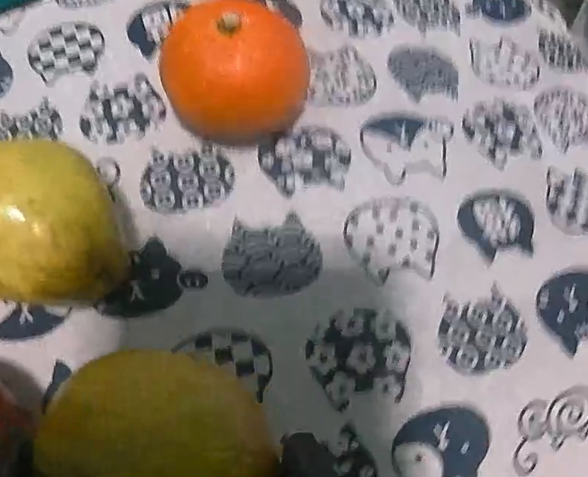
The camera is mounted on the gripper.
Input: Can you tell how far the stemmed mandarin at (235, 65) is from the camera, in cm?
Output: The camera is 16.6 centimetres from the stemmed mandarin at (235, 65).
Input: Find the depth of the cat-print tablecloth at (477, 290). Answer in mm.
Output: I'd say 185 millimetres.
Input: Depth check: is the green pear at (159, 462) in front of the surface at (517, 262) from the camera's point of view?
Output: Yes
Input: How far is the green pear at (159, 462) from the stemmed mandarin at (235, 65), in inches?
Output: The distance is about 5.5 inches.
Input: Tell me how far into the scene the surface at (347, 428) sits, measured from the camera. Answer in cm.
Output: 15.9 centimetres, roughly.
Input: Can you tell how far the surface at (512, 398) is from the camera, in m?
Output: 0.164 metres, roughly.
